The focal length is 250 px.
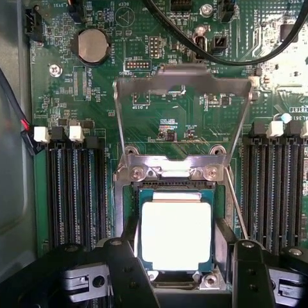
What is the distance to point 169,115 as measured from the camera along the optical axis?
0.162 m

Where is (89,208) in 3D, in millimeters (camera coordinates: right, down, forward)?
(-42, 36, 164)

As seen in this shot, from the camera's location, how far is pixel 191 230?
0.144 m

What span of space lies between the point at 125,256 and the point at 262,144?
4.29 inches

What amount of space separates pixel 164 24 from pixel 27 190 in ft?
0.422

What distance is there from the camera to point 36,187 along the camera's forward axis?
0.163 metres

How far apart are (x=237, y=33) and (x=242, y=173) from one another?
0.088 metres

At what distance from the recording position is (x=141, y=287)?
0.074 metres

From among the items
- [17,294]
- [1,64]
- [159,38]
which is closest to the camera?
[17,294]

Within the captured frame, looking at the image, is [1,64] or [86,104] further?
[86,104]

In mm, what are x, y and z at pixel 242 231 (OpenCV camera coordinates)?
(57, 50, 162)

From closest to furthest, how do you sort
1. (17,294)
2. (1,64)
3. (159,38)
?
(17,294), (1,64), (159,38)

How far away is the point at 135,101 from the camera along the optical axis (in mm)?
161

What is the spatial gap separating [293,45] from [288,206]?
0.103m

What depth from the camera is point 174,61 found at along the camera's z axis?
160 mm

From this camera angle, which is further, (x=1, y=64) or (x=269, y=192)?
(x=269, y=192)

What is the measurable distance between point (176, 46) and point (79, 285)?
0.459ft

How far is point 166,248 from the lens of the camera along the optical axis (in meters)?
0.146

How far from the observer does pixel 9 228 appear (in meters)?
0.142

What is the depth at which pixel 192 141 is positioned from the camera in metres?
0.162

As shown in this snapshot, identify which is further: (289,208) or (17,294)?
(289,208)

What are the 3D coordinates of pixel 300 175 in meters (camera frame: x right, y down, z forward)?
(0.093, 0.014, 0.159)

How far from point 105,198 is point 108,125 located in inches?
1.88
